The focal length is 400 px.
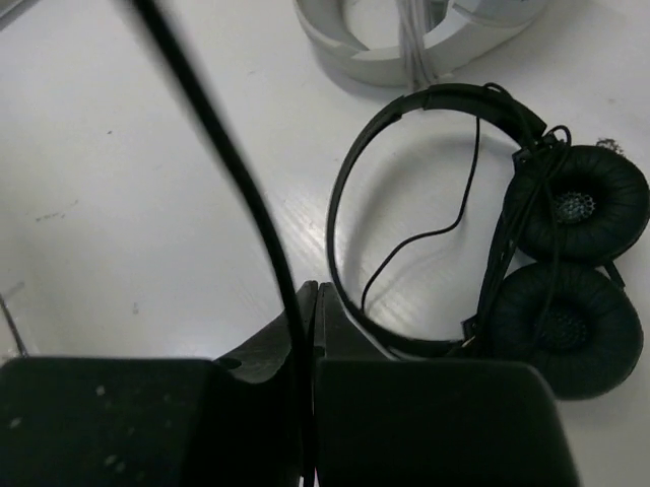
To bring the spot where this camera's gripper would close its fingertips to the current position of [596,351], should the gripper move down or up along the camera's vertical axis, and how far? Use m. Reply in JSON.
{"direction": "down", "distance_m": 0.032}

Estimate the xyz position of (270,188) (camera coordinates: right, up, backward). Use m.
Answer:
(-0.047, 0.039, -0.294)

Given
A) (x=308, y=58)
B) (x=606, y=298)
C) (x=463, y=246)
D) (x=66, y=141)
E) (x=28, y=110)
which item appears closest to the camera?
(x=606, y=298)

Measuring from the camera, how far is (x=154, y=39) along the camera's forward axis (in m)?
0.38

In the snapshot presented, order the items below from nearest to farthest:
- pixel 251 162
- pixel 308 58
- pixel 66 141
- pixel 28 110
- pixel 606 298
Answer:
pixel 606 298, pixel 251 162, pixel 308 58, pixel 66 141, pixel 28 110

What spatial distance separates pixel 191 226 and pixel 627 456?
0.971ft

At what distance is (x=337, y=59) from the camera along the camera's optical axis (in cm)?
28.3

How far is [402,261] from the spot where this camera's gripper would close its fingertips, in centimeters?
11.7

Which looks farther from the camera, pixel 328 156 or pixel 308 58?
pixel 308 58

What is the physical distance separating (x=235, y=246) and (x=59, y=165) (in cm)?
19.6

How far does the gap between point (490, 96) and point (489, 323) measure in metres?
0.13

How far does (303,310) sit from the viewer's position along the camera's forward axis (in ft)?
0.36

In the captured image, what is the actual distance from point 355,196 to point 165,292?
15.1cm

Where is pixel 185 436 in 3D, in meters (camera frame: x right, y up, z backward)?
(-0.011, -0.015, -0.030)

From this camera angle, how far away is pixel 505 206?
0.748 ft

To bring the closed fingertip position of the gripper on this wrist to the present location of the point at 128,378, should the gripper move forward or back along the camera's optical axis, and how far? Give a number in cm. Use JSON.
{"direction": "back", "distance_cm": 11.6}

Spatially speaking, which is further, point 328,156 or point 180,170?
point 180,170

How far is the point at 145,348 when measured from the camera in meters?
0.27

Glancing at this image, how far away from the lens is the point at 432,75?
10.64 inches

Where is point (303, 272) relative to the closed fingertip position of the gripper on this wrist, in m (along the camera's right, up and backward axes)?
(-0.015, -0.002, -0.117)

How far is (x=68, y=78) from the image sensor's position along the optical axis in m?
0.39

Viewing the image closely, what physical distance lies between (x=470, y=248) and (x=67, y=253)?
0.996 feet

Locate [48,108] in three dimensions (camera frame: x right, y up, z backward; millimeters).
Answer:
(-273, 127, -376)

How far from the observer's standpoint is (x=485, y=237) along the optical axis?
249mm

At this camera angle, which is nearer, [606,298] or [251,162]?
[606,298]

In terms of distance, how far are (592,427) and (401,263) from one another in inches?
5.21

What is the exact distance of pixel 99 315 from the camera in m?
0.29
